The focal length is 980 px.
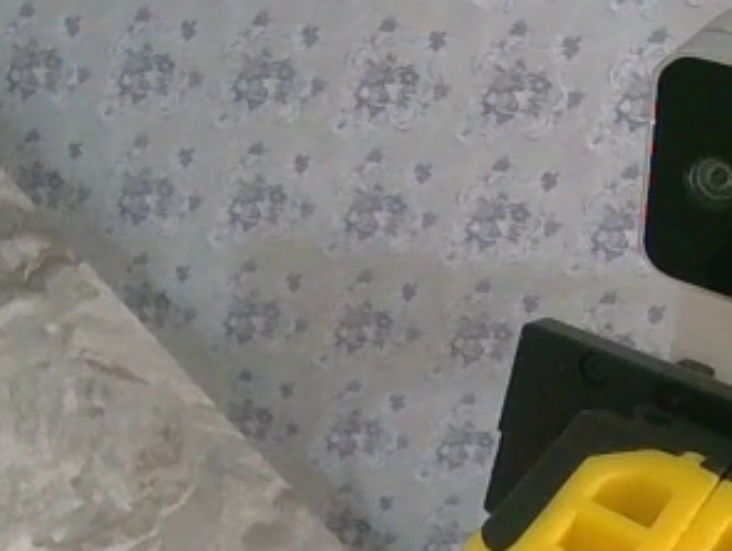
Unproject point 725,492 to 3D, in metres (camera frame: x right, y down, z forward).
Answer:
(0.055, 0.033, 0.140)

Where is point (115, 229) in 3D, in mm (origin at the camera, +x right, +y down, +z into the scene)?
(-183, -32, 762)

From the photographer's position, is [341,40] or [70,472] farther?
[341,40]

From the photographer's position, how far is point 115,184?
0.750 m

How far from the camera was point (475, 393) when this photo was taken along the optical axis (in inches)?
27.80

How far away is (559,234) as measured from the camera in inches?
25.75

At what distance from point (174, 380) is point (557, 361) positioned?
1.763ft

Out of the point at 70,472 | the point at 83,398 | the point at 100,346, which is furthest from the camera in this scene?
the point at 100,346

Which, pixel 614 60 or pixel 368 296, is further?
pixel 368 296

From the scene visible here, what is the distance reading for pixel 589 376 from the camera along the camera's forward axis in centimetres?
17.8

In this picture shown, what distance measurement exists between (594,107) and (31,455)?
0.396 meters

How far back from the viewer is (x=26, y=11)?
28.89 inches

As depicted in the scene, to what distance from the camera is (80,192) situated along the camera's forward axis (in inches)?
29.99

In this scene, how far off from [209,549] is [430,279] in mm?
235

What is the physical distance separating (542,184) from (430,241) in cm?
8.9

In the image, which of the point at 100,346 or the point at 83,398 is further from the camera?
the point at 100,346

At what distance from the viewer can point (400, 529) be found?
2.490ft

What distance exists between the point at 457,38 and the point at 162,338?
0.324m

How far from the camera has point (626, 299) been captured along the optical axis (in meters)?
0.651

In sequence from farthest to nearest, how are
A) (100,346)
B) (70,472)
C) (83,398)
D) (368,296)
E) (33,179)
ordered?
(33,179) > (368,296) > (100,346) > (83,398) > (70,472)

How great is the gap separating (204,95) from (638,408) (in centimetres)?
58.2

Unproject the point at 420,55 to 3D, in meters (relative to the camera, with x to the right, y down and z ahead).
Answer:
(0.038, -0.143, 0.651)

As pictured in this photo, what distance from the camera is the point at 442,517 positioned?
0.745 m
